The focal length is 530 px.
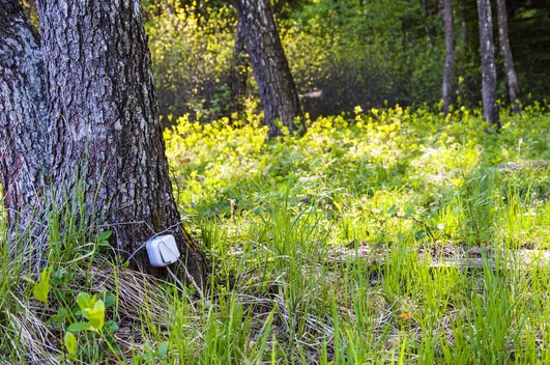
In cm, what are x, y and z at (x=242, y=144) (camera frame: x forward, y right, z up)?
(697, -42, 49)

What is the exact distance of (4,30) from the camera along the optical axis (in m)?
2.44

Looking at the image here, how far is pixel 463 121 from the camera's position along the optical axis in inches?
323

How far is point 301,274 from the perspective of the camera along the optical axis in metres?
2.36

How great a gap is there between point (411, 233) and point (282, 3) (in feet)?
78.8

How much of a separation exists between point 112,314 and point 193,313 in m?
0.32

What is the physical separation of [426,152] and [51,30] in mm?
4150

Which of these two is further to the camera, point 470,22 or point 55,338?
point 470,22

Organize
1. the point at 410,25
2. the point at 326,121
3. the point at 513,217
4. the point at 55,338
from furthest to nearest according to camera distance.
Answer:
1. the point at 410,25
2. the point at 326,121
3. the point at 513,217
4. the point at 55,338

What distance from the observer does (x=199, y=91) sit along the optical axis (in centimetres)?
1061

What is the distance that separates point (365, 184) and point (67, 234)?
9.37 ft

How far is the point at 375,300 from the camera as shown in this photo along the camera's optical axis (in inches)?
92.1

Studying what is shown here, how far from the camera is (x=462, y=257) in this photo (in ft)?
8.97

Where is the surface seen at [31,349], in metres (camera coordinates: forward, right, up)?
(1.87, -0.86, -0.59)

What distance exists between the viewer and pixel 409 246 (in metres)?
2.84

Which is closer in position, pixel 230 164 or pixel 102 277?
pixel 102 277

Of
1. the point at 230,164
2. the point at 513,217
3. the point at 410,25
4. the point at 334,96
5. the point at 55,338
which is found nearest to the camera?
the point at 55,338

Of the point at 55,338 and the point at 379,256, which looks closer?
the point at 55,338

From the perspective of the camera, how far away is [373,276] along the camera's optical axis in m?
2.72

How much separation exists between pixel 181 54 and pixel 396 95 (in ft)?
17.4

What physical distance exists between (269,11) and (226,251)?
5.56 meters

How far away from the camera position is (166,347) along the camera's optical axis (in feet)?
5.52

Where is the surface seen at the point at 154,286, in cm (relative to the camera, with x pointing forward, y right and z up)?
(235, -53, -46)
